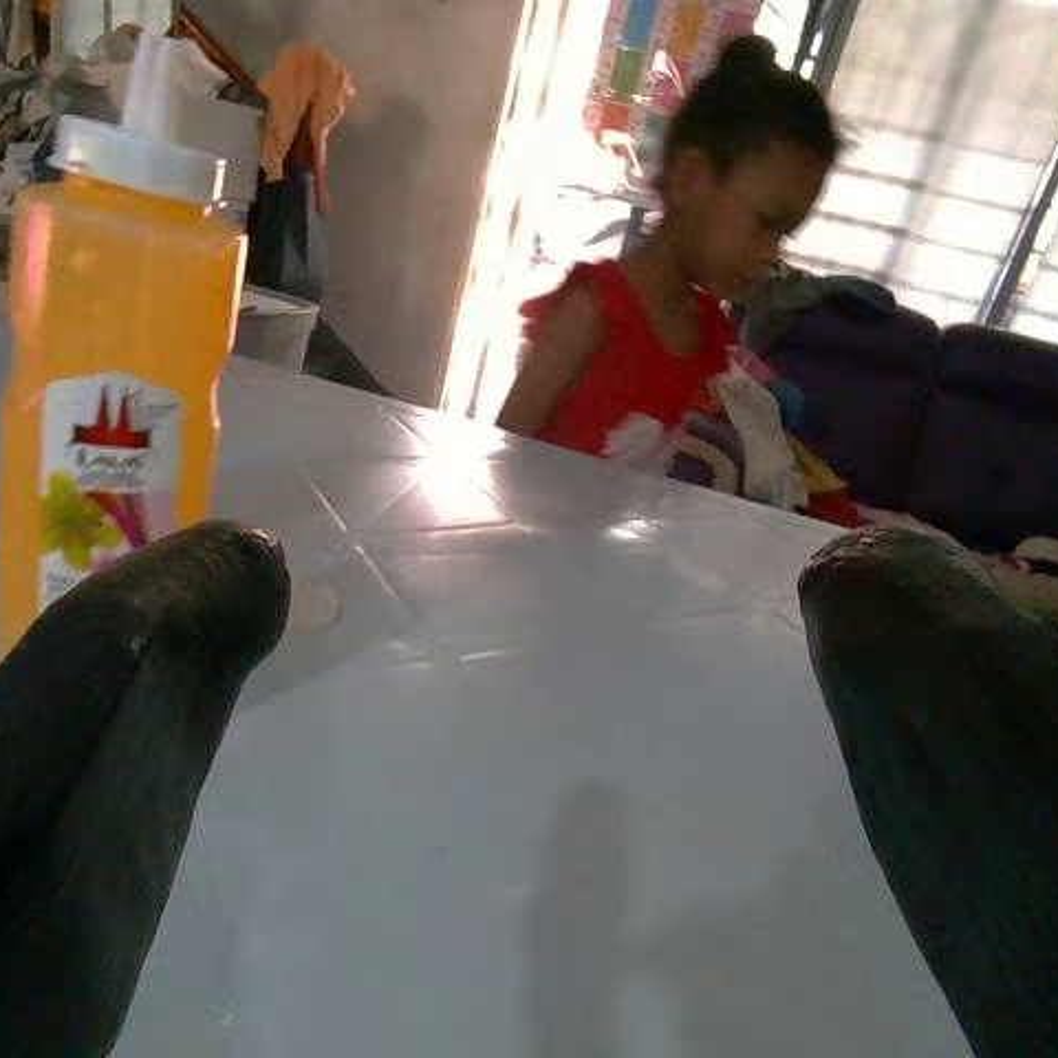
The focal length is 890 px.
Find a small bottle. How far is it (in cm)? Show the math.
Position in the image: (126, 258)
Endpoints: (14, 342), (228, 356)
Apparent span = √((228 − 14)² + (356 − 342)²) = 214 px
Actual span ≈ 4.9 cm
Distance from the camera = focal length × actual span / apparent span = 890 × 4.9 / 214 = 20.4 cm
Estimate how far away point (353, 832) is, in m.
0.247
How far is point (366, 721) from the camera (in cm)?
30.0
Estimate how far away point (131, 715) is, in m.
0.068
